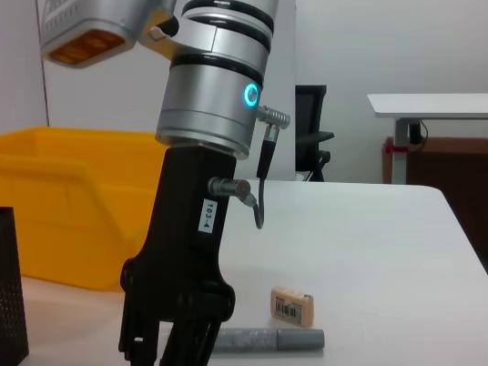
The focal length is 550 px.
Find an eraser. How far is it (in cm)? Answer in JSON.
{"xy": [291, 306], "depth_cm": 42.3}
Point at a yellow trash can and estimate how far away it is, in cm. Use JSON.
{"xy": [79, 188], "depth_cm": 45.9}
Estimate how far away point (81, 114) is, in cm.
89.7
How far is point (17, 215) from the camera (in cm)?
50.5
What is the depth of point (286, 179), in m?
0.867
